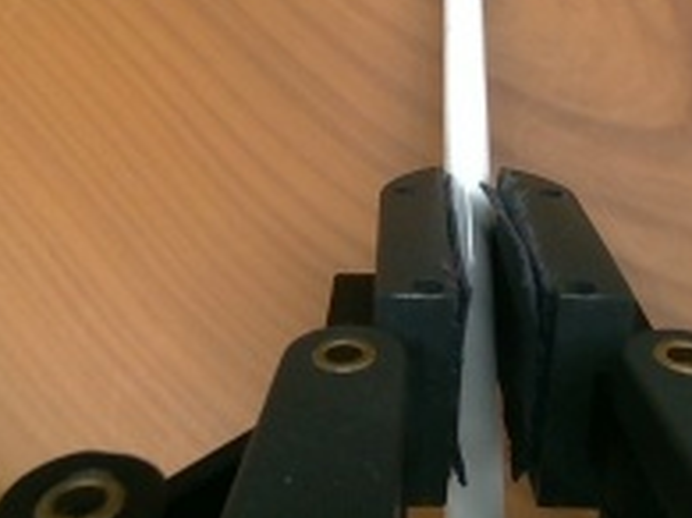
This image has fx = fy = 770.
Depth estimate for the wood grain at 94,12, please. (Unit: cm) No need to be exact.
14 cm
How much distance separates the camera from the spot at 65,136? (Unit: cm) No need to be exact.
13 cm
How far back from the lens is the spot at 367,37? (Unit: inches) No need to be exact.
5 in
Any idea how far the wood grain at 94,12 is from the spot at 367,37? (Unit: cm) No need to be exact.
5 cm
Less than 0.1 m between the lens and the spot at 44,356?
Nope
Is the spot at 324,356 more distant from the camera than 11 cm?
Nope
